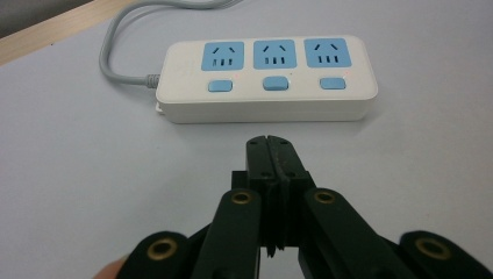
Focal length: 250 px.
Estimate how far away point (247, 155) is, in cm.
9.6
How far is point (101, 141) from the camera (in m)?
0.207
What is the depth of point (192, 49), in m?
0.215
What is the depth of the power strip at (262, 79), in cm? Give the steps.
Physical span ≈ 16.5 cm
Opposite edges: (159, 81), (374, 77)
Apparent span = √((374 − 159)² + (81 − 77)²) = 215 px
Depth = focal length × physical span / apparent span = 250 × 16.5 / 215 = 19.2 cm
